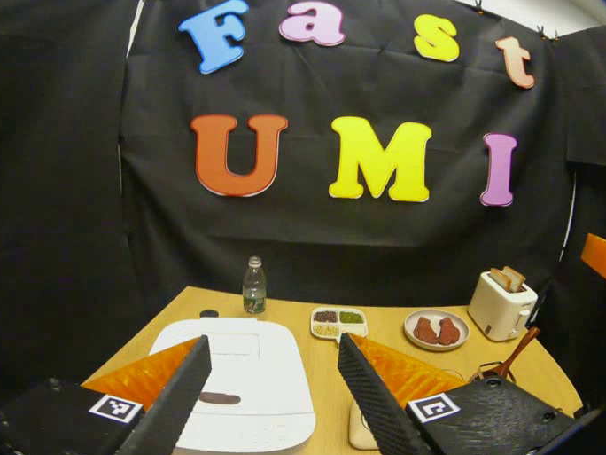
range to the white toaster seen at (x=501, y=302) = 56.2 cm
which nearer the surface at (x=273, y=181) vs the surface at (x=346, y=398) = the surface at (x=346, y=398)
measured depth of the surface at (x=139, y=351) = 49.4 cm
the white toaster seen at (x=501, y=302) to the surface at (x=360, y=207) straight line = 53.1 cm
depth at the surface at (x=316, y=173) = 84.9 cm
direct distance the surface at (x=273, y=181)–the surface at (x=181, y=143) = 34.1 cm
